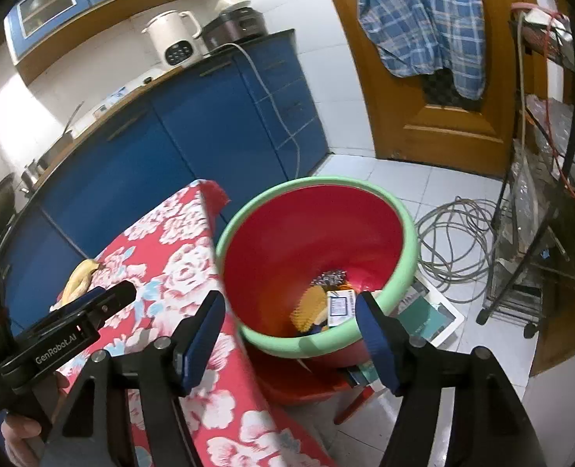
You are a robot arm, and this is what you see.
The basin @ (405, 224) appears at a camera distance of 8.6 inches.
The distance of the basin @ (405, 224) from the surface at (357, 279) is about 10.5 inches.
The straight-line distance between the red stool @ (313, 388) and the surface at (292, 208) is 10.4 inches.
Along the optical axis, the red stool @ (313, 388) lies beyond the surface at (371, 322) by 7.0 inches.
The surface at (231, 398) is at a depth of 6.1 inches.
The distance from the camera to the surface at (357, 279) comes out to 18.3 inches.
